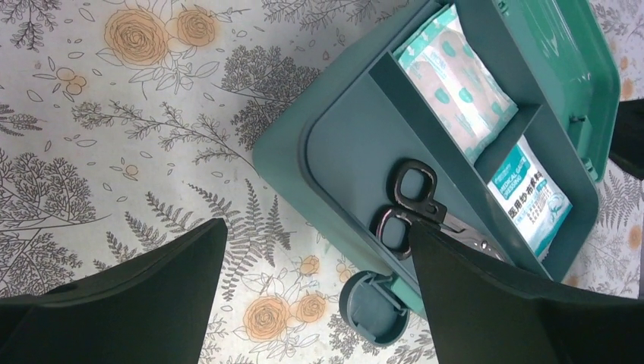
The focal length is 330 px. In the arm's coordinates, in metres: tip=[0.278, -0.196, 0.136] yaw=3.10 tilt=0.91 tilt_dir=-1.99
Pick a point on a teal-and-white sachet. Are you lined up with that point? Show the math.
Teal-and-white sachet: at (472, 106)
Where the gripper would land if lowered straight down: (252, 201)
Gap right in the picture: about 0.118 m
Gap up in the picture: about 0.067 m
Picture right, in the arm's axes = (cos(yaw), sin(yaw)) = (cos(3.10), sin(3.10)) = (-0.999, 0.042)
Picture up, in the arm's axes = (-sin(yaw), cos(yaw)) = (-0.042, -0.999)
Move = gap right * picture right + gap up * picture up = 0.118 * (-0.999, 0.042) + 0.067 * (-0.042, -0.999) = (-0.121, -0.062) m
Target = tip + move = (0.278, -0.196) + (-0.121, -0.062) = (0.157, -0.258) m
Length of the move = sqrt((-0.121)^2 + (-0.062)^2) = 0.136 m
Lined up (within 0.02 m)? 0.136 >= 0.02, so no
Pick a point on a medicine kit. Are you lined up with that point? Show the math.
Medicine kit: at (358, 148)
Where the gripper would land if lowered straight down: (252, 201)
Gap right in the picture: about 0.036 m
Gap up in the picture: about 0.038 m
Picture right, in the arm's axes = (cos(yaw), sin(yaw)) = (cos(3.10), sin(3.10)) = (-0.999, 0.042)
Picture up, in the arm's axes = (-sin(yaw), cos(yaw)) = (-0.042, -0.999)
Move = gap right * picture right + gap up * picture up = 0.036 * (-0.999, 0.042) + 0.038 * (-0.042, -0.999) = (-0.038, -0.036) m
Target = tip + move = (0.278, -0.196) + (-0.038, -0.036) = (0.240, -0.232) m
Length of the move = sqrt((-0.038)^2 + (-0.036)^2) = 0.052 m
Lined up (within 0.02 m)? 0.052 >= 0.02, so no
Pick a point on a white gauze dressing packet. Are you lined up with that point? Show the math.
White gauze dressing packet: at (531, 197)
Where the gripper would land if lowered straight down: (252, 201)
Gap right in the picture: about 0.178 m
Gap up in the picture: about 0.005 m
Picture right, in the arm's axes = (cos(yaw), sin(yaw)) = (cos(3.10), sin(3.10)) = (-0.999, 0.042)
Picture up, in the arm's axes = (-sin(yaw), cos(yaw)) = (-0.042, -0.999)
Move = gap right * picture right + gap up * picture up = 0.178 * (-0.999, 0.042) + 0.005 * (-0.042, -0.999) = (-0.178, 0.002) m
Target = tip + move = (0.278, -0.196) + (-0.178, 0.002) = (0.100, -0.194) m
Length of the move = sqrt((-0.178)^2 + 0.002^2) = 0.178 m
Lined up (within 0.02 m)? 0.178 >= 0.02, so no
